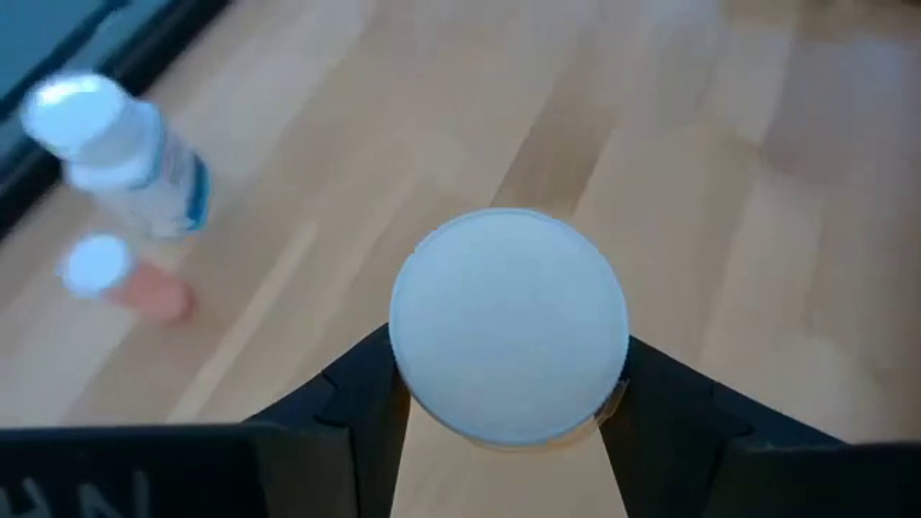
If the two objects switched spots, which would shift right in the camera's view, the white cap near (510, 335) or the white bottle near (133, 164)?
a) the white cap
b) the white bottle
b
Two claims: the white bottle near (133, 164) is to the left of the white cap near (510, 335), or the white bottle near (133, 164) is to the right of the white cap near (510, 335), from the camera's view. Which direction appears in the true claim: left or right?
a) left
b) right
a
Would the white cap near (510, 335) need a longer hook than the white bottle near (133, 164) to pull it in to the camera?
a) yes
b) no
b
